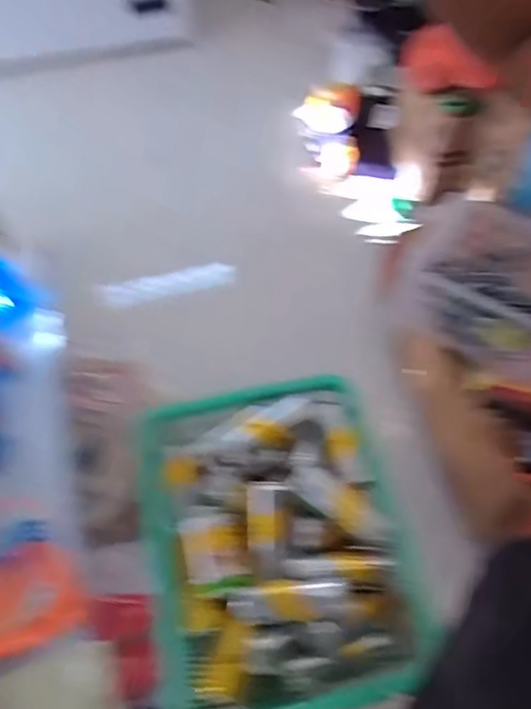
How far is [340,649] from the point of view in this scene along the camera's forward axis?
74.8 centimetres

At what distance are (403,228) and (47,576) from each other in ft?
4.683

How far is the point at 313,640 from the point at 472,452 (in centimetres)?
55.6

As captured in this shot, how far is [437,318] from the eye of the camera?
41.83 inches

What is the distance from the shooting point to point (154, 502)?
0.990 m

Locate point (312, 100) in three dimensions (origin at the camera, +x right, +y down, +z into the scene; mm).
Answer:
(171, -931, 2010)

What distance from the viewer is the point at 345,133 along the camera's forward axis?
190.6cm

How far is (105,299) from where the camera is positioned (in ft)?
8.483

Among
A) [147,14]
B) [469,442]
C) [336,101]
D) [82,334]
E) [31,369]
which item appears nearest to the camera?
[31,369]

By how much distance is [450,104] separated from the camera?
60.56 inches

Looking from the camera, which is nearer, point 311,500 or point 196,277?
point 311,500

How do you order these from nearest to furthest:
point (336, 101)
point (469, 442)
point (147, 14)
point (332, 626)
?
point (332, 626)
point (469, 442)
point (336, 101)
point (147, 14)

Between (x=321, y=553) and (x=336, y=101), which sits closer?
(x=321, y=553)

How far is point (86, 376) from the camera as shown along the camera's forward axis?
1245 mm

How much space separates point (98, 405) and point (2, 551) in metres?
0.475

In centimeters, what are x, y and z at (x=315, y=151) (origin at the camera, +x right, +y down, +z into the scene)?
(17.8, -72.2, 195.4)

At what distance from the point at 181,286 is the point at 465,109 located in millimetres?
1332

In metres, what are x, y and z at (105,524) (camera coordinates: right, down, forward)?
(-0.302, 0.319, 1.047)

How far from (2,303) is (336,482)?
668mm

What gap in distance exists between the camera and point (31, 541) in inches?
31.67

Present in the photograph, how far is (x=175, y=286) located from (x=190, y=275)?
142 mm

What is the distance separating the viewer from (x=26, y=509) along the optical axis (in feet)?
2.704

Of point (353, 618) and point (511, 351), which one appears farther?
point (511, 351)
